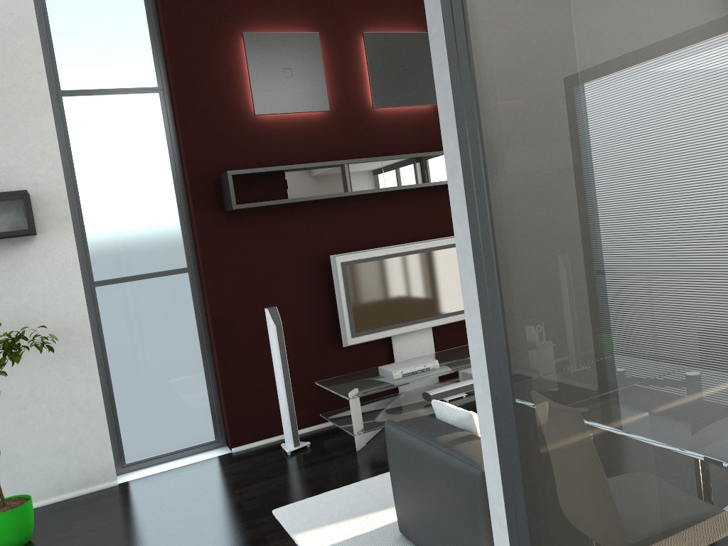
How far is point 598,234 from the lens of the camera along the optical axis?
2.74ft

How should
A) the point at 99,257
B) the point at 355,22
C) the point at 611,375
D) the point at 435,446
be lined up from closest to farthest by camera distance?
the point at 611,375 < the point at 435,446 < the point at 99,257 < the point at 355,22

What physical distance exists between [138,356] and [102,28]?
264 centimetres

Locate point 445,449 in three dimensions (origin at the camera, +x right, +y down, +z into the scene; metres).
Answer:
(0.37, 0.81, 2.87)

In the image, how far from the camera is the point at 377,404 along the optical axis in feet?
18.3

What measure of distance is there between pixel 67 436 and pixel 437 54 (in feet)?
15.2

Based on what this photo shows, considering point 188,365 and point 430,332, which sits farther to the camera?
point 430,332

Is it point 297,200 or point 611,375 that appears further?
point 297,200

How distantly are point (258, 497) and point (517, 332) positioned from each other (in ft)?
12.0

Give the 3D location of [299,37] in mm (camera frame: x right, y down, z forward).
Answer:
(-552, -2021, 5405)

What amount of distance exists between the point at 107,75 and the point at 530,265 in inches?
194

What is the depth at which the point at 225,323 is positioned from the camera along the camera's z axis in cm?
522

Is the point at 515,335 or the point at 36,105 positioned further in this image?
the point at 36,105

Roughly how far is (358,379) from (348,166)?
1810 millimetres

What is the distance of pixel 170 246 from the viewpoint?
17.2ft

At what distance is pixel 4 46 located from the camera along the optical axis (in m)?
4.54

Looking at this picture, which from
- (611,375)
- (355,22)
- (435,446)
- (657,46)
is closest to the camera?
(657,46)

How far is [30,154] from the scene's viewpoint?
461cm

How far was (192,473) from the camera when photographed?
16.1ft

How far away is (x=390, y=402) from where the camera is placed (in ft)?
18.3

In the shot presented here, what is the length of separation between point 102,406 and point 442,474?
3.08 metres

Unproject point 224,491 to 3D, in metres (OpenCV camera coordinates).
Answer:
(-0.98, 1.54, 4.44)

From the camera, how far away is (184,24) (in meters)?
5.06
